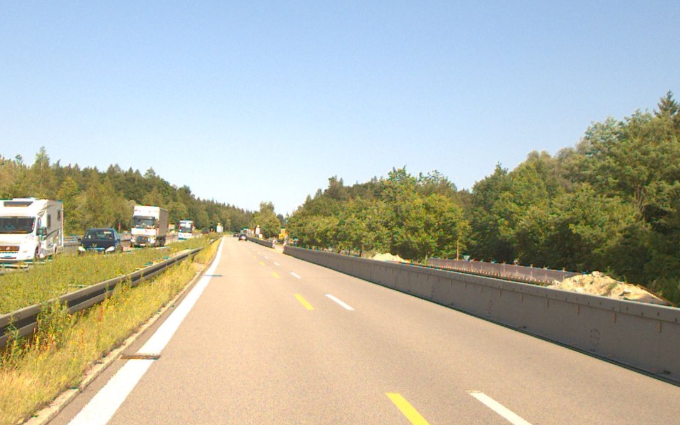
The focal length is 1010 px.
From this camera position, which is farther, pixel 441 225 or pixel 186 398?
pixel 441 225

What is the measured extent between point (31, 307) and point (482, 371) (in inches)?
206

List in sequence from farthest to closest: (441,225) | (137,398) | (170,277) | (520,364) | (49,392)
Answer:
(441,225)
(170,277)
(520,364)
(137,398)
(49,392)

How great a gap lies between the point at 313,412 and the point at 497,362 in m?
4.55

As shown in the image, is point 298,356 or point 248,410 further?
point 298,356

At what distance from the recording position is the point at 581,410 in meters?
9.39

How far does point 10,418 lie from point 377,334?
978 centimetres

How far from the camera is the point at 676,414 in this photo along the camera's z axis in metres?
9.23

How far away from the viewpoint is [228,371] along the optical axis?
1176 centimetres

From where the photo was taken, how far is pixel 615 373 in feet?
39.2

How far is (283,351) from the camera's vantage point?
13.8 meters

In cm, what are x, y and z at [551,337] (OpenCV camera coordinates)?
(333, 188, 1622)

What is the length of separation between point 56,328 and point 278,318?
843 centimetres

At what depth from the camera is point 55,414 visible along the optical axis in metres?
8.44

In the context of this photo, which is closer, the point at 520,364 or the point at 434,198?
the point at 520,364

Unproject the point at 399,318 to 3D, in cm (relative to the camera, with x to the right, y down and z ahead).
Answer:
(112, 194, 1949)

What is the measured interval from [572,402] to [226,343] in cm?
642

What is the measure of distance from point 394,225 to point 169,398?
65560mm

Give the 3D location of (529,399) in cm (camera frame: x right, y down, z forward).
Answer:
(184, 174, 997)

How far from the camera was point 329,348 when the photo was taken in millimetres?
14249

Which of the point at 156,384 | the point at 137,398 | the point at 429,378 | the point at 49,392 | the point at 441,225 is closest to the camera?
the point at 49,392

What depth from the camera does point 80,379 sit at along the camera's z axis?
977 centimetres

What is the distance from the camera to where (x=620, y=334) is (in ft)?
44.5
